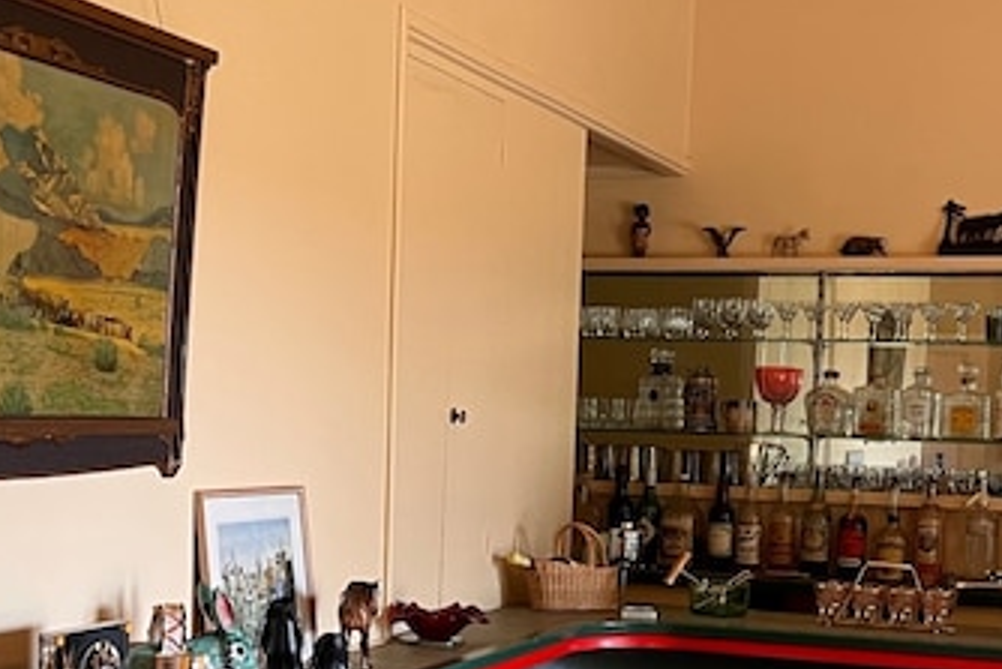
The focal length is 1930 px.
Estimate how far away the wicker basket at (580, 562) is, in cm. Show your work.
Edges: (528, 585), (622, 585)
Physical size ≈ 26.5 cm
Apparent size = 622 - 528 = 94 px
Depth = focal length · physical size / apparent size = 1930 · 26.5 / 94 = 544.1 cm
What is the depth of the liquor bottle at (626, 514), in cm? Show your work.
Edges: (619, 459), (630, 570)
Physical size ≈ 35.0 cm
Apparent size = √((630 - 619)² + (570 - 459)²) = 112 px
Depth = focal length · physical size / apparent size = 1930 · 35.0 / 112 = 603.1 cm
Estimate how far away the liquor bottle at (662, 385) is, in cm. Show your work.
Edges: (660, 349), (660, 430)
Physical size ≈ 28.2 cm
Apparent size = 430 - 349 = 81 px
Depth = focal length · physical size / apparent size = 1930 · 28.2 / 81 = 671.9 cm
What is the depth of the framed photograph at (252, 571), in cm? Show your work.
Edges: (253, 487), (253, 642)
Physical size ≈ 31.5 cm
Apparent size = 642 - 487 = 155 px
Depth = focal length · physical size / apparent size = 1930 · 31.5 / 155 = 392.2 cm
